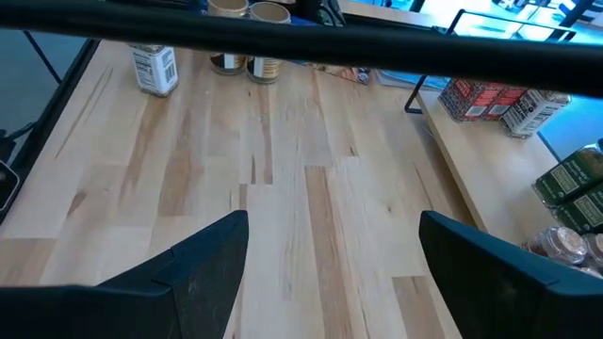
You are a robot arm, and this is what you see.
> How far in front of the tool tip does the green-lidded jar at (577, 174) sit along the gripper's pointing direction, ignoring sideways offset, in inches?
10.0 in from the fingertips.
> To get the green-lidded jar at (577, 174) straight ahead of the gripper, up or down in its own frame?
It's down.
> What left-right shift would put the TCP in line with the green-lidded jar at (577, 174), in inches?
Should be 12.7 in right.
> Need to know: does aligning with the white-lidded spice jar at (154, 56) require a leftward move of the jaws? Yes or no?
Yes
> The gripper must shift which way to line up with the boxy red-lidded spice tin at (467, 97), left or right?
Right, that's it.
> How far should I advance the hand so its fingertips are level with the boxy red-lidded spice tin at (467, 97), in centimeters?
Close to 37.5 cm.
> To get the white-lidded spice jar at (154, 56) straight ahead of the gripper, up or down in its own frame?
Move up.
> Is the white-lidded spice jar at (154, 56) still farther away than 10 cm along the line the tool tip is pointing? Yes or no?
Yes
